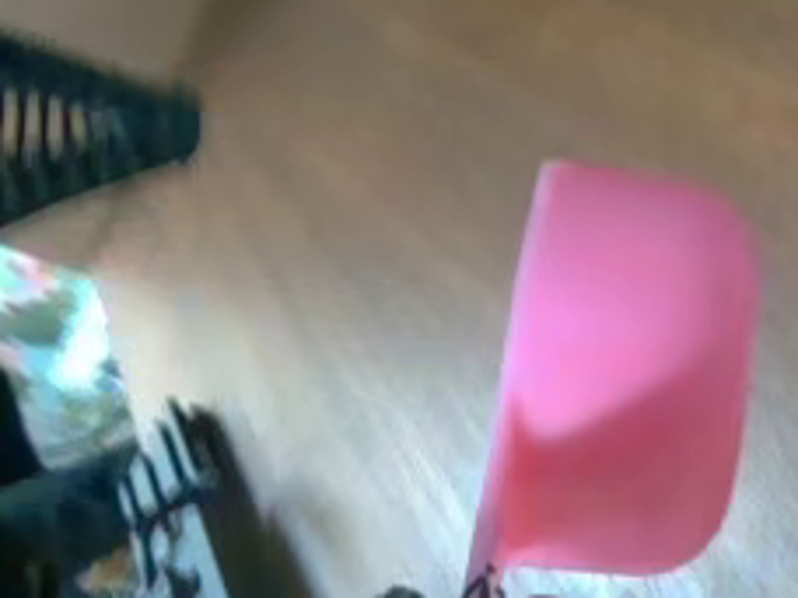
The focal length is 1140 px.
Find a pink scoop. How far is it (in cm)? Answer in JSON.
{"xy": [624, 396], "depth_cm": 10.6}
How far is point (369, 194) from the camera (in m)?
0.522
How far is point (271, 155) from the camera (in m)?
0.639
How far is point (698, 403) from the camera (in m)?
0.108
